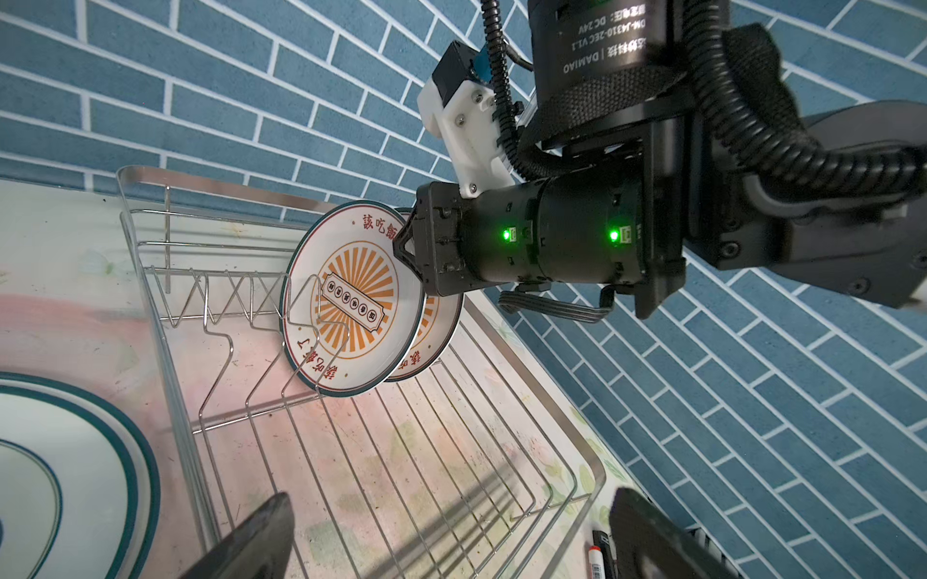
Q1. Which edge of the photo, left or right, is the white plate at (111, 537) farther from?
A) right
B) left
A1. A

Q2. To push the white plate at (111, 537) off the nearer of the photo's left and right edges, which side of it do I poke, left or right?
A) left
B) right
A2. B

